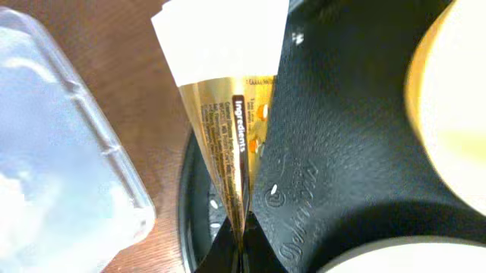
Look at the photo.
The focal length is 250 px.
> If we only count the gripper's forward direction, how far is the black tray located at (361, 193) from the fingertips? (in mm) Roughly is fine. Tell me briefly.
Close to 52 mm.
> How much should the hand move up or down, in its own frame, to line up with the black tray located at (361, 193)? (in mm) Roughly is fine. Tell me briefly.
Move the gripper 27 mm down.
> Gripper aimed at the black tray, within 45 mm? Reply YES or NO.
NO.
